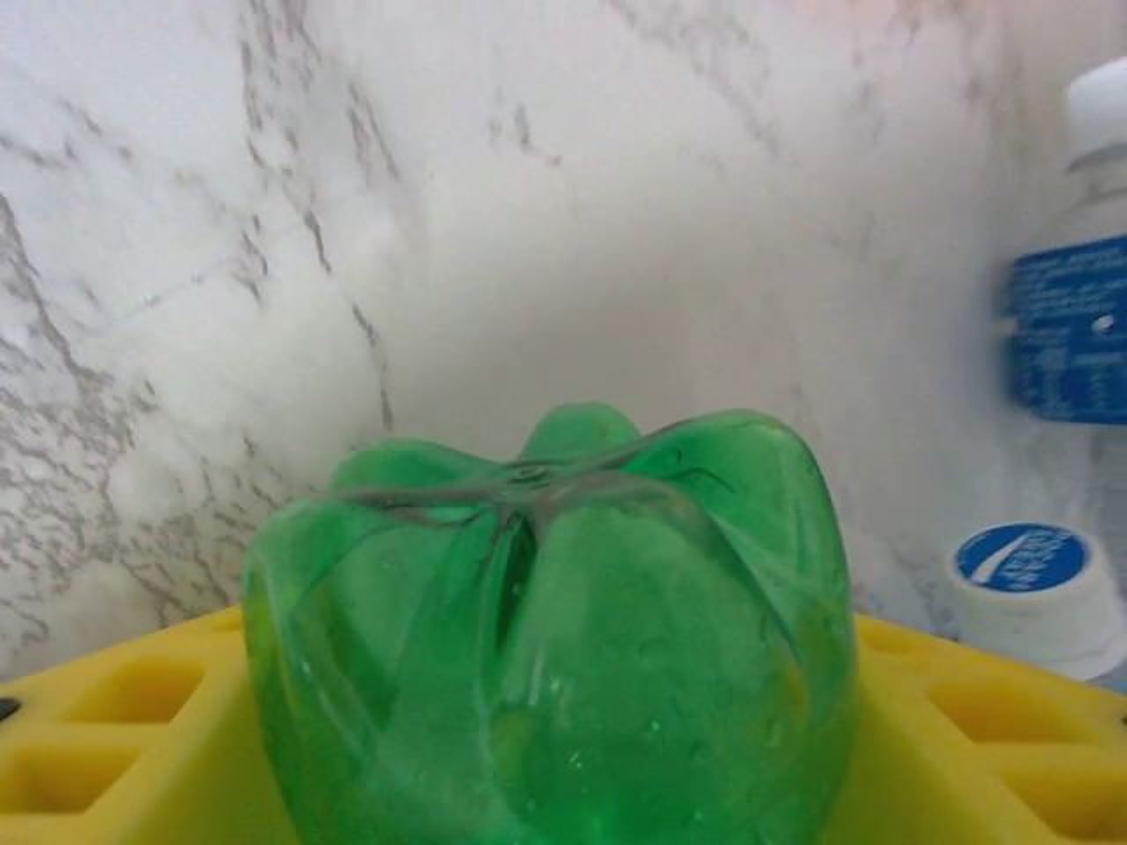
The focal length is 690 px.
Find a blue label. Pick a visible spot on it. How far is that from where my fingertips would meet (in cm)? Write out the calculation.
Where the fingertips would meet: at (568, 634), depth ≈ 9.5 cm
Blue label: at (1069, 291), depth ≈ 17.0 cm
Ahead = object depth - fingertip depth = 17.0 - 9.5 = 7.5 cm
Right of the fingertips ≈ 12.6 cm
Down from the fingertips ≈ -6.2 cm
Straight-line distance = √(ahead² + right² + down²) = √(7.5² + 12.6² + (-6.2)²) = 15.9 cm
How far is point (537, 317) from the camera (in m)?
0.123
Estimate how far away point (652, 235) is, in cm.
13.6
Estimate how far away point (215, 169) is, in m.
0.097
